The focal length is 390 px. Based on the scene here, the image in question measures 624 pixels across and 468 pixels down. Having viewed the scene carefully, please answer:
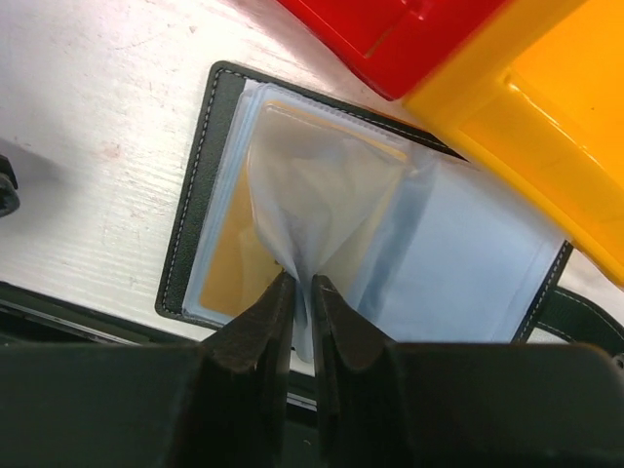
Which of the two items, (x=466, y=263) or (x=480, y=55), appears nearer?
(x=480, y=55)

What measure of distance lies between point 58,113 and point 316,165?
0.320ft

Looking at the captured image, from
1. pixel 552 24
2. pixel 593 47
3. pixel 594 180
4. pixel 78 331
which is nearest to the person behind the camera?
pixel 552 24

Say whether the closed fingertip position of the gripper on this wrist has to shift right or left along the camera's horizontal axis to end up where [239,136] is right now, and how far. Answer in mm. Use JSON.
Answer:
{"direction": "left", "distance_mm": 24}

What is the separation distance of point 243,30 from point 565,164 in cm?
11.4

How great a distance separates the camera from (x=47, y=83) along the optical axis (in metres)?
0.138

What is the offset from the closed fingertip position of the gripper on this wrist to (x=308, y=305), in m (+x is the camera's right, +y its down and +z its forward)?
(0.002, 0.011, 0.006)

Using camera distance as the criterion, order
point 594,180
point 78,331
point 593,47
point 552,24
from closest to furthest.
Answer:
point 552,24
point 594,180
point 593,47
point 78,331

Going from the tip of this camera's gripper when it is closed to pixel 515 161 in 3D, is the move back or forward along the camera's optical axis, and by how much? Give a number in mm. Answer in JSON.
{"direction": "back", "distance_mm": 34}

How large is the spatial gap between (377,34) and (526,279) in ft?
0.401

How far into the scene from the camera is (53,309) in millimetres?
165

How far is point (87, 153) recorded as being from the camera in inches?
5.71

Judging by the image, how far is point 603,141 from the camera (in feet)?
0.489

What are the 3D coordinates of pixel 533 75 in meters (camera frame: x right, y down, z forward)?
(0.083, -0.058, 0.141)

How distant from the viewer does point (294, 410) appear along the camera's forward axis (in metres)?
0.187

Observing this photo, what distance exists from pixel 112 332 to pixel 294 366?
0.083m

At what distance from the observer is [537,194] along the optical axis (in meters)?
0.121

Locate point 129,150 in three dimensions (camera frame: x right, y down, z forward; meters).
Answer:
(-0.069, -0.031, 0.146)

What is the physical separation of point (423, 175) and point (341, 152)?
33 mm

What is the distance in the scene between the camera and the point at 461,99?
103mm

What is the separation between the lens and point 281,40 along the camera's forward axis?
137mm

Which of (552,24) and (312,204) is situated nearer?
(552,24)

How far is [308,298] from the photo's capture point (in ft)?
0.508

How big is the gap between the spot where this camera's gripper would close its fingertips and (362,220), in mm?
33

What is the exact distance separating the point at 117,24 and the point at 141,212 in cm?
6.8

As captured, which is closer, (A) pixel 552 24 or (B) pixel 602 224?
(A) pixel 552 24

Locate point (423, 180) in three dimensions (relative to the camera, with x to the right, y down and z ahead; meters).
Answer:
(0.044, -0.020, 0.149)
